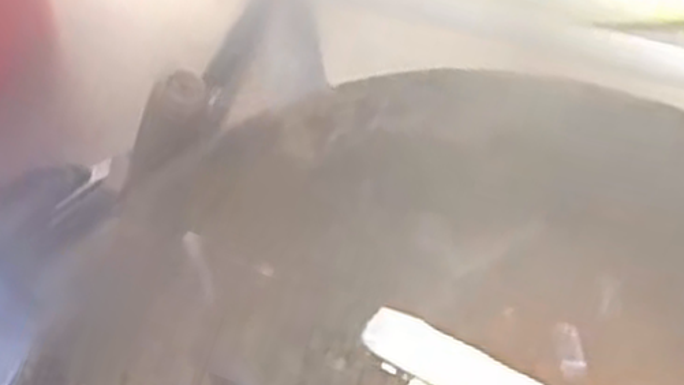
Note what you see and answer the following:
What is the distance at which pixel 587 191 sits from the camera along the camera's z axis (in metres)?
0.499

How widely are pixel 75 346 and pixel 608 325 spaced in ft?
0.746

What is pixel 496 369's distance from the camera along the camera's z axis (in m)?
0.445

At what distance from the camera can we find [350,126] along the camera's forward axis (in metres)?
0.525

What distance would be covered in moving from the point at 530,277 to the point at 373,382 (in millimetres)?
87

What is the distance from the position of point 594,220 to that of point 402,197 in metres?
0.086

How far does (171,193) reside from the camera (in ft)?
1.619

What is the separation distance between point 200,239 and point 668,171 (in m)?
0.217

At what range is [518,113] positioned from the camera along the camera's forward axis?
0.527 m

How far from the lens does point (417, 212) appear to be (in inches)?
19.55

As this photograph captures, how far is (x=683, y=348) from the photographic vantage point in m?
0.461

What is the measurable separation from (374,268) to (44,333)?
149 mm

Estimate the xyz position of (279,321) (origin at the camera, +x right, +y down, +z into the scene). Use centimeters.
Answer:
(-2.7, 5.6, 45.7)

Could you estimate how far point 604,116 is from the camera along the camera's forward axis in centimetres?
52.2

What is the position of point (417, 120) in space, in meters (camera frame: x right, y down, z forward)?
(0.036, -0.035, 0.527)

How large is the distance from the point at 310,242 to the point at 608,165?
14.2 cm

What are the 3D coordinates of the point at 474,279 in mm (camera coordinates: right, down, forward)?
(58, 39, 477)

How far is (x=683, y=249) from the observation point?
0.485m
